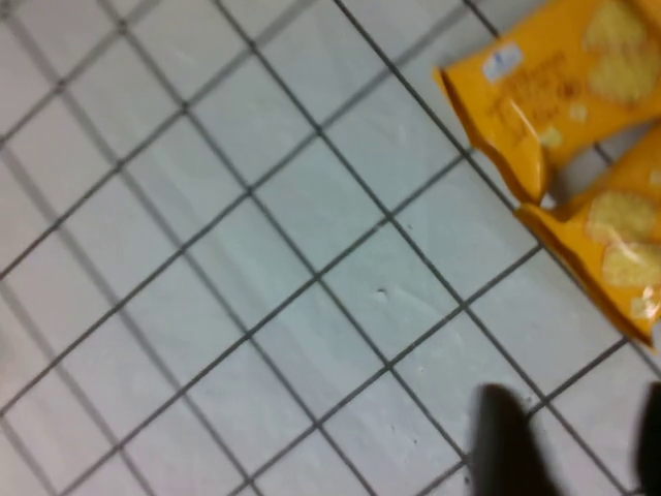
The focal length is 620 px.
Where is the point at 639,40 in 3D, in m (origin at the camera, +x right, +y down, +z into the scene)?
(0.112, -0.080, 0.228)

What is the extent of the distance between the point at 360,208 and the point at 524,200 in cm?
7.0

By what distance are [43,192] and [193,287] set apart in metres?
0.09

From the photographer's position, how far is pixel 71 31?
11.98 inches

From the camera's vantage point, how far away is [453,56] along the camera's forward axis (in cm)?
26.7

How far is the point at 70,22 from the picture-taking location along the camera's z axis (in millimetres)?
304

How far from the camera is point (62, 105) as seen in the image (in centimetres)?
31.0

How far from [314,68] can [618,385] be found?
18.9cm

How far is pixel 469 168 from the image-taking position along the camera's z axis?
10.53 inches

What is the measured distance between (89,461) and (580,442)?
0.24 m

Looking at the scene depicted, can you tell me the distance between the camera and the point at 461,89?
9.98 inches

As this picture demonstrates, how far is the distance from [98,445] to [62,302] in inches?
2.95

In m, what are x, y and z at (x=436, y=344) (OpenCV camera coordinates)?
(0.048, 0.037, 0.278)

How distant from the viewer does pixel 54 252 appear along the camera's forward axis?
31.6cm

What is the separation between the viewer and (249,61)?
0.947ft

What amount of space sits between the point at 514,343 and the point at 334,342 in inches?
3.13

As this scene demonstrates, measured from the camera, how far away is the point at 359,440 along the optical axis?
0.29m

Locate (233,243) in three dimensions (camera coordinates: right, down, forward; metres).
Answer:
(-0.045, -0.009, 0.296)
